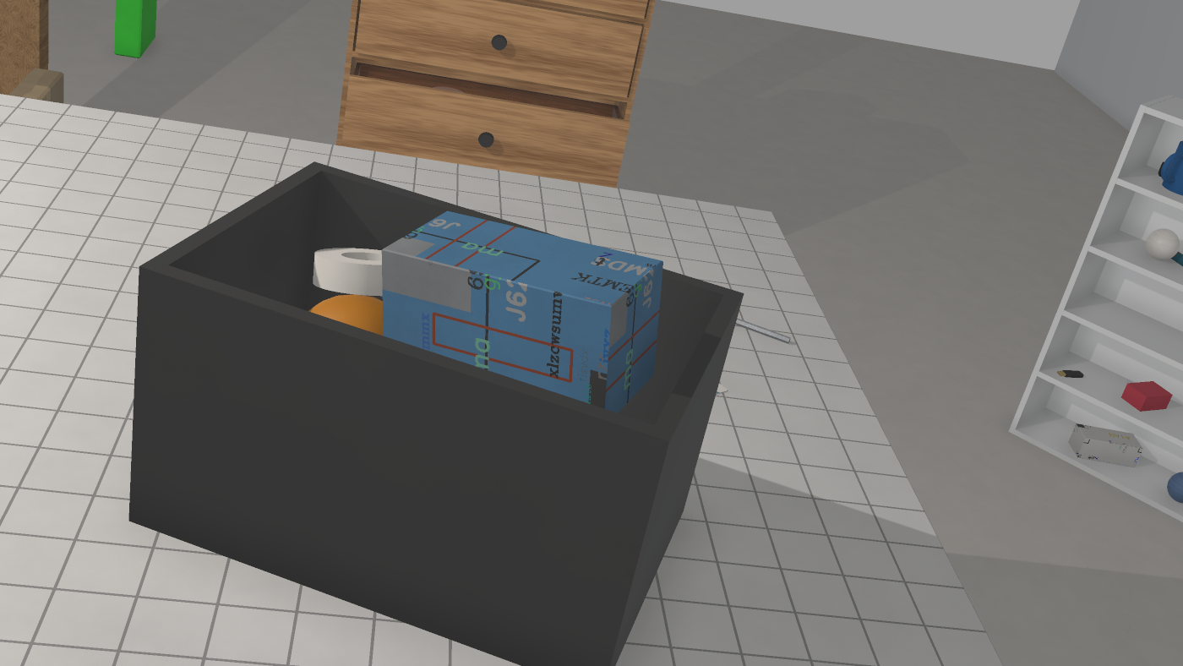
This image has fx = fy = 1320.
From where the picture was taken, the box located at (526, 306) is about 70.6 cm away.
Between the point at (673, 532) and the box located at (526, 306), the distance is 24.5 cm.
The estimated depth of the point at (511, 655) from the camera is 74.0 cm.
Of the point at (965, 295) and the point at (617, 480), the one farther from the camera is the point at (965, 295).
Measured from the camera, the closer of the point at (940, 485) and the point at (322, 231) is the point at (322, 231).
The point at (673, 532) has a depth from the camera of 88.0 cm.
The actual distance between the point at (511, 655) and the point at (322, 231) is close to 32.1 cm.
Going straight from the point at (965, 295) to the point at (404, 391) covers 262.8 cm.
